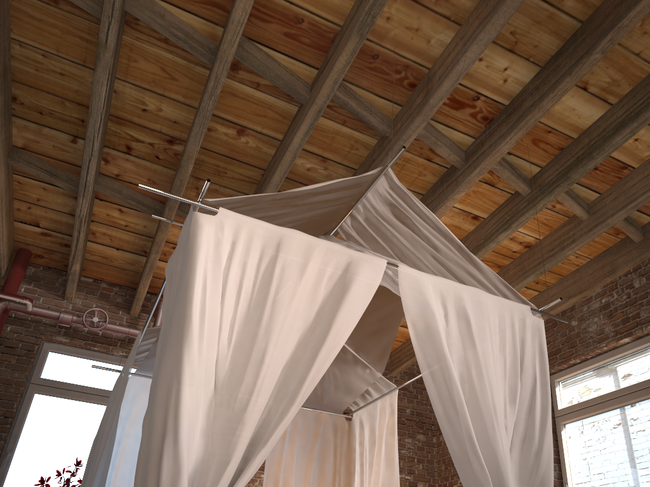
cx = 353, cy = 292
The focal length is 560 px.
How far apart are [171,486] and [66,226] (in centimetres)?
375

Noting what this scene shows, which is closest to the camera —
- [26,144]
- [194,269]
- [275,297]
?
[194,269]

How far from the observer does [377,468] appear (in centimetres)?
399

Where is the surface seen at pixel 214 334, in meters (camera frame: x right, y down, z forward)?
(-0.51, 0.16, 2.06)

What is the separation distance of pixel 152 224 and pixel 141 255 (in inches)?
20.2

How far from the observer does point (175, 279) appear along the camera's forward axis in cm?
225

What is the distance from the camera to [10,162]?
397 cm

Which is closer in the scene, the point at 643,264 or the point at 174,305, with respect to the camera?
the point at 174,305

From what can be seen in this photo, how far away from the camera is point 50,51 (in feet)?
10.9

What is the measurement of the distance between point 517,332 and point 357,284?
0.90 meters

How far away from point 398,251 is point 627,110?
1690 mm

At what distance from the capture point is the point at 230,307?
84.2 inches

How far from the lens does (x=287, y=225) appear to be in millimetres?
2907

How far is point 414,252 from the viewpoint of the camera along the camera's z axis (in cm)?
310

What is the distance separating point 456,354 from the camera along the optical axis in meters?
2.55

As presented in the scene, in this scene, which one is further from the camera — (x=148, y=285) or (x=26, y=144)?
(x=148, y=285)

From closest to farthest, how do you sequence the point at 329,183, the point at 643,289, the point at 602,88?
the point at 329,183 → the point at 602,88 → the point at 643,289

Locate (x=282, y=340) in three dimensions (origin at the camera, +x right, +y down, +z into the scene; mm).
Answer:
(-267, 187, 2135)

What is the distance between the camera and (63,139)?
12.9 feet

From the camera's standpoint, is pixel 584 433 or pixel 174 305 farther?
pixel 584 433

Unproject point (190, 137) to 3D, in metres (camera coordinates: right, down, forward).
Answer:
(-1.03, -0.97, 3.53)

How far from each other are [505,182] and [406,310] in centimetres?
209

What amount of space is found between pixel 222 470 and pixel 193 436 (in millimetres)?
151
